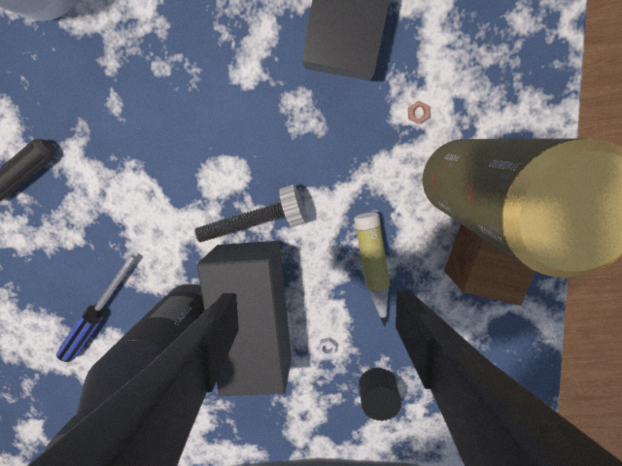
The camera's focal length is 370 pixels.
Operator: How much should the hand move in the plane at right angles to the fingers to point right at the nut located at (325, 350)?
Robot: Move 0.8 cm to the right and 9.2 cm down to align with the nut located at (325, 350).
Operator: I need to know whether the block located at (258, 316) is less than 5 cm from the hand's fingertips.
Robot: Nope
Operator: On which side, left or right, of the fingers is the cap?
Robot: Going by the photo, right.
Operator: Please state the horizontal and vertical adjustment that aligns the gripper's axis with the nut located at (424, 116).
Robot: Correction is 7.3 cm to the right and 9.1 cm up.
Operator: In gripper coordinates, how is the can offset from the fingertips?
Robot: Go 7.9 cm to the right, 5.0 cm up and 1.3 cm back.
